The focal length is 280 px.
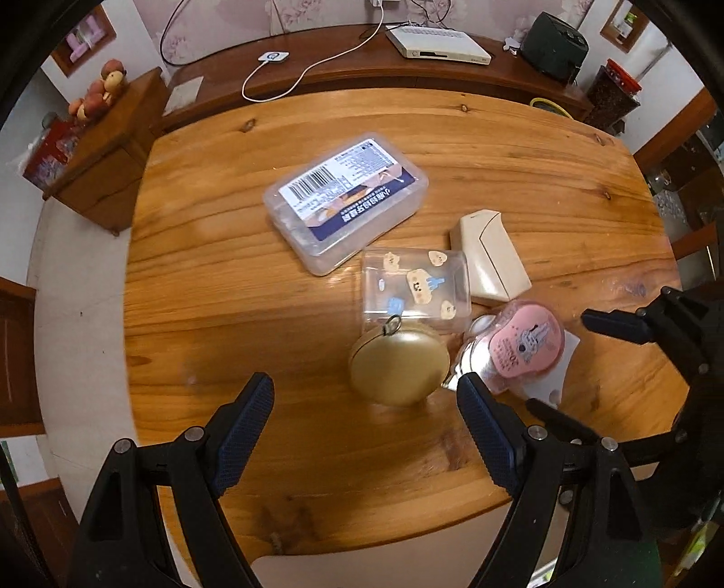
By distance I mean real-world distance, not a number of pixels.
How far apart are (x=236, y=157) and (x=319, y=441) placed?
0.716 feet

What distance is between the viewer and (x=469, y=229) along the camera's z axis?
0.156 m

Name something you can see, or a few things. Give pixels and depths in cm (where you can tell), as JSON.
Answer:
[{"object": "cream wedge-shaped plastic box", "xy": [491, 256], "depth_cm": 15.3}, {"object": "barcode label", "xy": [345, 201], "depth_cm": 14.6}, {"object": "round wooden table", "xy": [226, 316], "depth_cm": 16.3}, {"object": "small ring", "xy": [392, 325]}]

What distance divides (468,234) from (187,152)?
24.4 cm

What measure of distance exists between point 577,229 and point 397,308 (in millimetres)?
195

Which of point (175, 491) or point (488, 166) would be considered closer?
point (175, 491)

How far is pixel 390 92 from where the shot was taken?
8.18 inches

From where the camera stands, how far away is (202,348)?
159 millimetres

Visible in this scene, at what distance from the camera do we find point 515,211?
0.188m

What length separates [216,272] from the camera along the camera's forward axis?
16.9 centimetres

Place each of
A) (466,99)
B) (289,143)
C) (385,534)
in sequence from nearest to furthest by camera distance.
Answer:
(385,534), (289,143), (466,99)

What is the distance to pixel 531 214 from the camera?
18.9cm

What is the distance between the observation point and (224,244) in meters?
0.173

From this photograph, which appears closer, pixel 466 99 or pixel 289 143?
pixel 289 143

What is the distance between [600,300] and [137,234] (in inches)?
15.82

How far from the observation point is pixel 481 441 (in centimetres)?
8.3

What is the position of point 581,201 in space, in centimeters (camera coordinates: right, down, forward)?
(21.5, -10.0, 19.7)

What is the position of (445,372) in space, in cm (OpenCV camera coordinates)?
(4.3, 3.6, 13.8)
